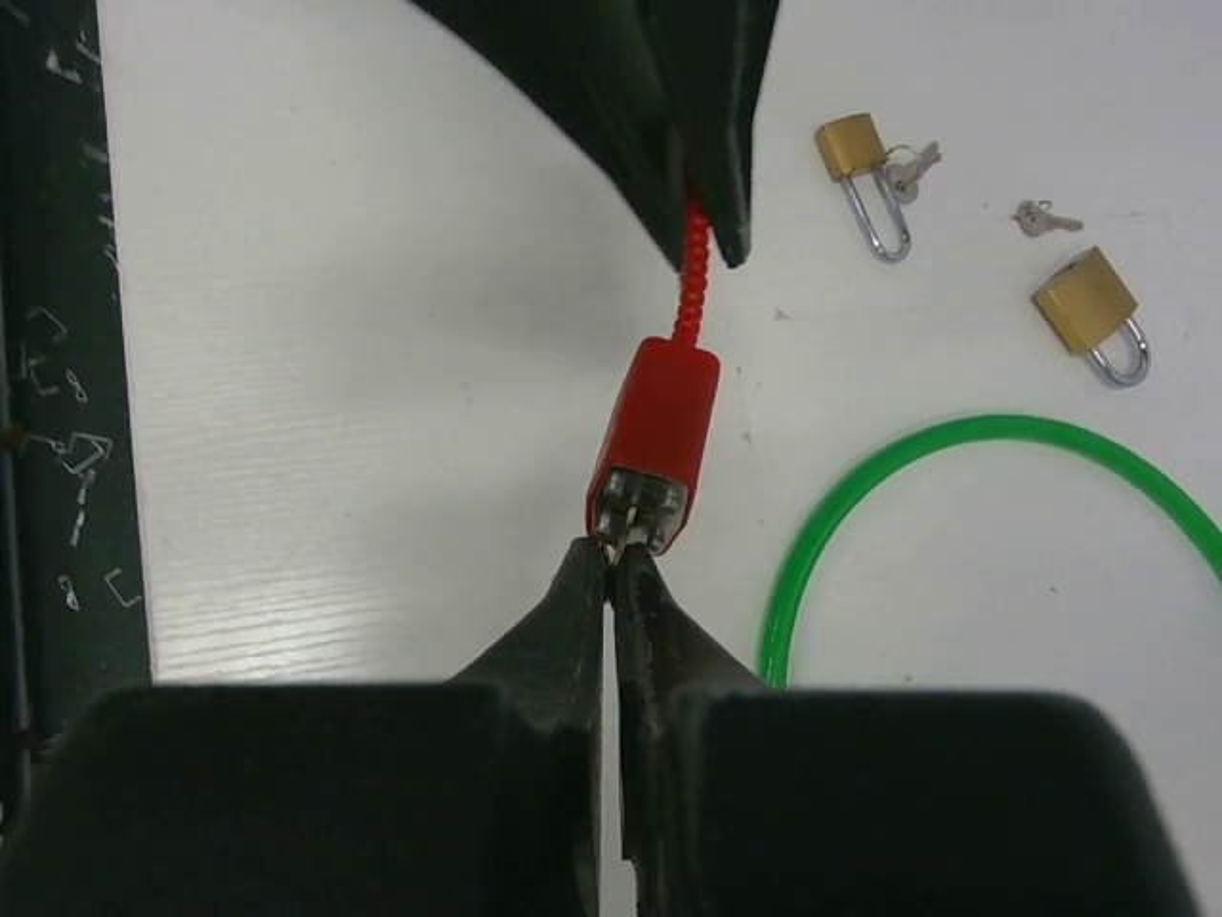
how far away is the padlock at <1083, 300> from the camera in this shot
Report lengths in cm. Around 37.8 centimetres.
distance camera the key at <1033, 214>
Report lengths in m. Estimated at 0.396 metres.
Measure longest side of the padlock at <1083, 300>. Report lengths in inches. Best guess, 2.9 inches.
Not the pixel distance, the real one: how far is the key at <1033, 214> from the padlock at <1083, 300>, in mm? It comes to 55 millimetres.
